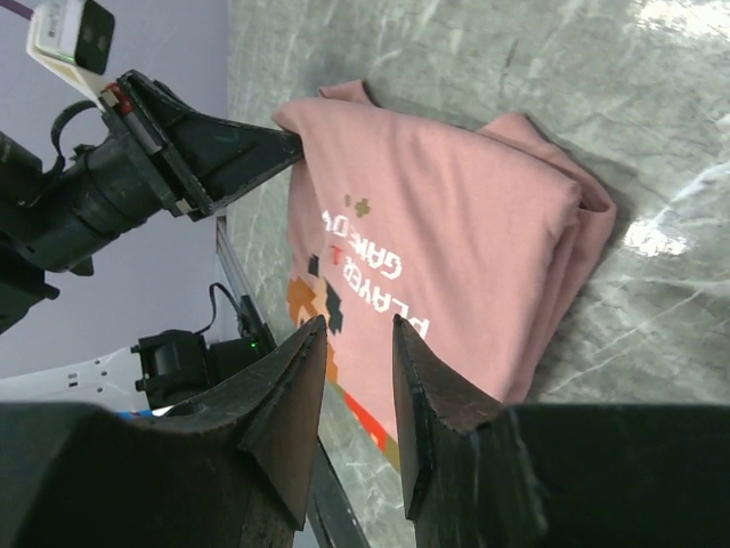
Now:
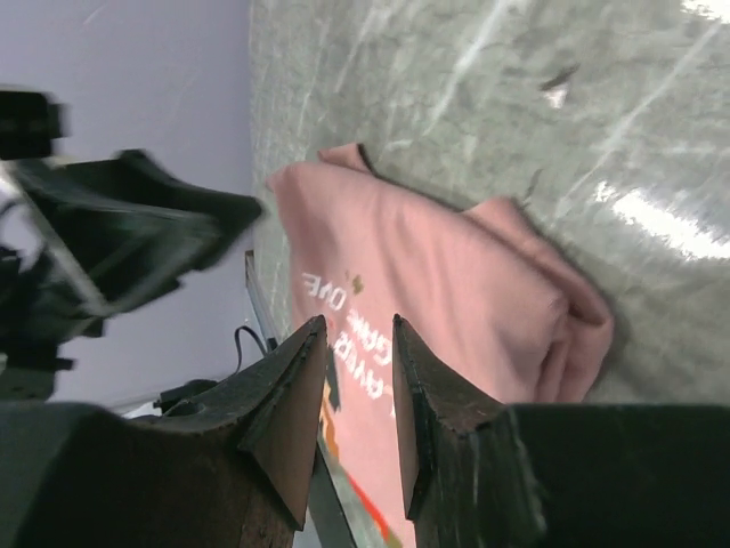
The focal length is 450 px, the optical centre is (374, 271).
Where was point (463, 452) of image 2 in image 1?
on the gripper
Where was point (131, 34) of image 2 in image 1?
out of view
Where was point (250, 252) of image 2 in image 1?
[222, 218]
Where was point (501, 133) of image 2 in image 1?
[484, 19]
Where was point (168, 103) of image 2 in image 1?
[144, 58]
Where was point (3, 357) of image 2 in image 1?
out of view
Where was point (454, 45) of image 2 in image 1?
out of view
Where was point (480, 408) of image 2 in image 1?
on the gripper
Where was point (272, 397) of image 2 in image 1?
on the gripper
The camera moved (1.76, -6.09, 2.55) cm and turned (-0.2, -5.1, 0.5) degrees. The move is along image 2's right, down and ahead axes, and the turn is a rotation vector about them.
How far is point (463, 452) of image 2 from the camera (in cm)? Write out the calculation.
In image 1: it moves with the camera, so can't triangulate
Estimated depth ≈ 4.4 cm
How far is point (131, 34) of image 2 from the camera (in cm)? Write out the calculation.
In image 1: out of view, so can't triangulate
Estimated depth ≈ 53.1 cm
